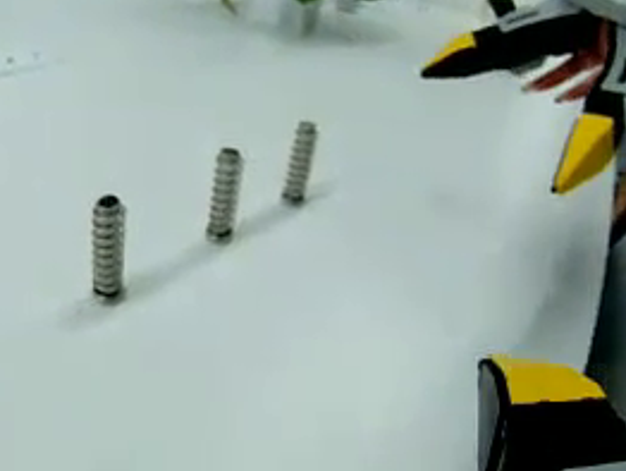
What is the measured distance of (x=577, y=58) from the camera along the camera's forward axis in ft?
1.105

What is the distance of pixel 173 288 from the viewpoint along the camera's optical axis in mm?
268

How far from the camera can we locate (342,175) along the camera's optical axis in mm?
411

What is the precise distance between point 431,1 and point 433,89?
980 mm

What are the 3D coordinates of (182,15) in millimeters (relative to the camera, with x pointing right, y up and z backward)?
(-209, 365, -765)

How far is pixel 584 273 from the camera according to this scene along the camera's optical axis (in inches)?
14.20

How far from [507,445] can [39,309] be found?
8.83 inches

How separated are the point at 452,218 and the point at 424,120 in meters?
0.202

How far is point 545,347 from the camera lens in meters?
0.286

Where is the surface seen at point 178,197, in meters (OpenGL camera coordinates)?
(-0.092, 0.026, -0.339)

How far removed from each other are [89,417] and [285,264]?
5.93 inches

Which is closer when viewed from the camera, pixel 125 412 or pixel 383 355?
pixel 125 412

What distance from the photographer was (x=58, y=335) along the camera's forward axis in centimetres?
21.9

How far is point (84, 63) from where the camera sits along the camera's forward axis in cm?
51.2

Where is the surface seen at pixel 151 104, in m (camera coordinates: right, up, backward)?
(-0.152, 0.124, -0.453)

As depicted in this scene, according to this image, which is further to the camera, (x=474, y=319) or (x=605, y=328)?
(x=605, y=328)

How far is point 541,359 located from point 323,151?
10.16 inches

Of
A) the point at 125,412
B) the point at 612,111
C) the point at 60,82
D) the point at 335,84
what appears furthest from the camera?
the point at 335,84

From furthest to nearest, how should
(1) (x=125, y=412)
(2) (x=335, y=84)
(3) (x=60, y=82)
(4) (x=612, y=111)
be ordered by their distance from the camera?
(2) (x=335, y=84) → (3) (x=60, y=82) → (4) (x=612, y=111) → (1) (x=125, y=412)

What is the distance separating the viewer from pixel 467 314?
0.300m

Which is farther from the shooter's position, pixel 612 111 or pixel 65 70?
pixel 65 70

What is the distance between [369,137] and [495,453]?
419mm

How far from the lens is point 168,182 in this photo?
1.143 ft
